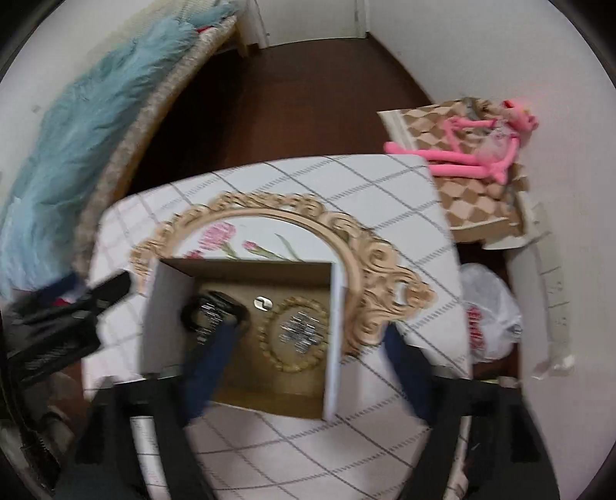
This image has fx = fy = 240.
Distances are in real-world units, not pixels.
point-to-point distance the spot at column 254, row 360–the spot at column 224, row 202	0.204 m
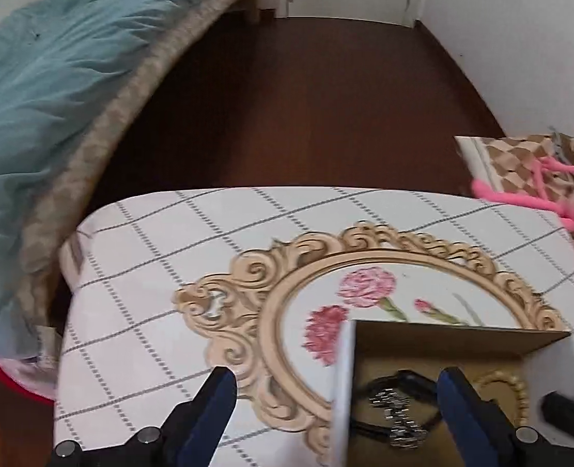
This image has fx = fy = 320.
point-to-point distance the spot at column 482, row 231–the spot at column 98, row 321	0.391 m
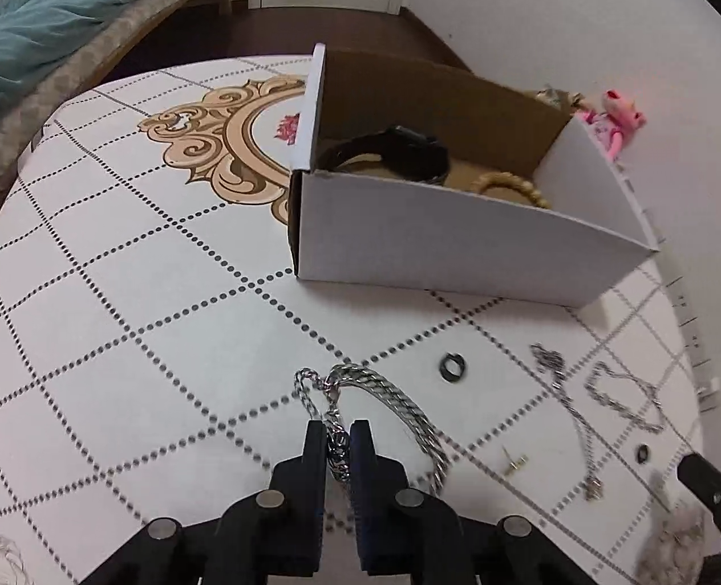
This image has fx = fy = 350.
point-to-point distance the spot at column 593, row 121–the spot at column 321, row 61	0.786 m
